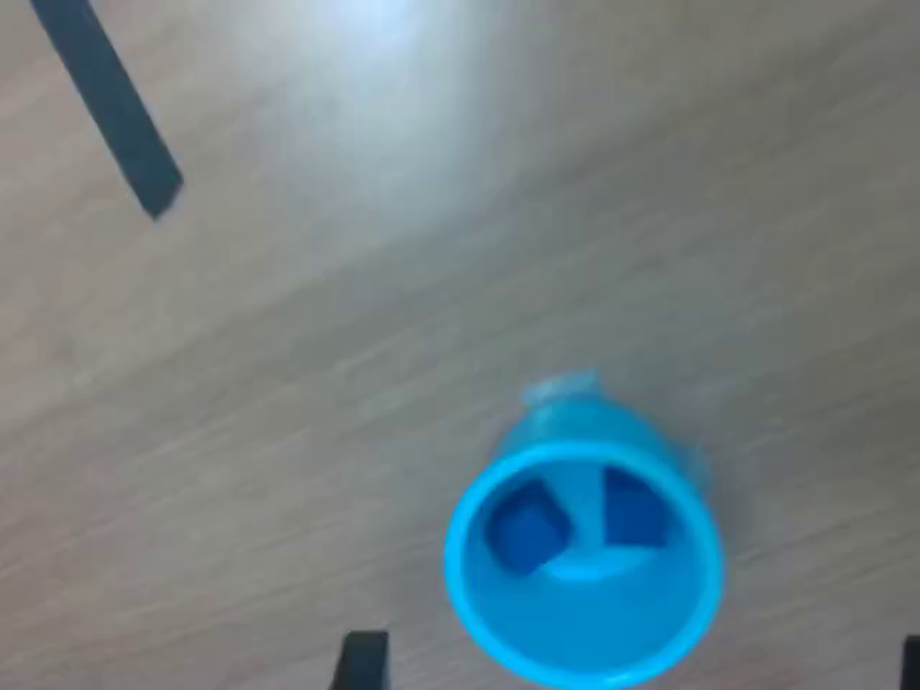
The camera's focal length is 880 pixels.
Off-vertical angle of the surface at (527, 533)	83 deg
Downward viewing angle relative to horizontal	71 deg
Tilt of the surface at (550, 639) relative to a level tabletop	90 deg
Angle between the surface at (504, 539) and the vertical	82 deg
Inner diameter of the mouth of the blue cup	9.3 cm
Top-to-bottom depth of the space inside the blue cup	6.4 cm
